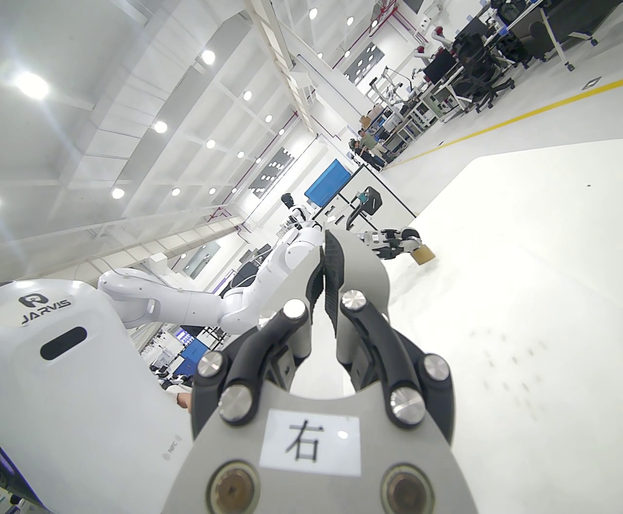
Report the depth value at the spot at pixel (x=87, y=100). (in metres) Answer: 2.33
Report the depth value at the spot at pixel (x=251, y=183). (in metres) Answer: 5.84
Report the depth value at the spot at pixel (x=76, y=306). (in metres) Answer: 0.36
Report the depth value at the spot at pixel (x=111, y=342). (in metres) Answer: 0.38
